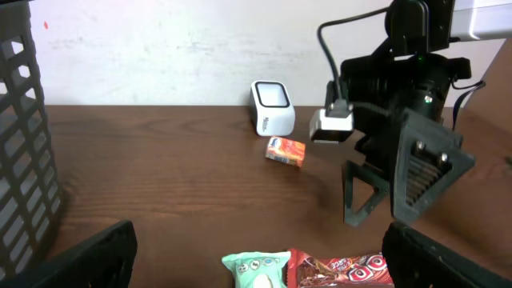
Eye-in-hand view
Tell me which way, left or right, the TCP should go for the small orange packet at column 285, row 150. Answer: right
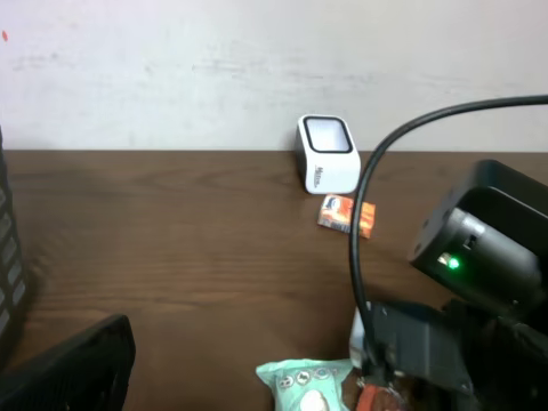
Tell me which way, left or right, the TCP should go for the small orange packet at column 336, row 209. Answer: right
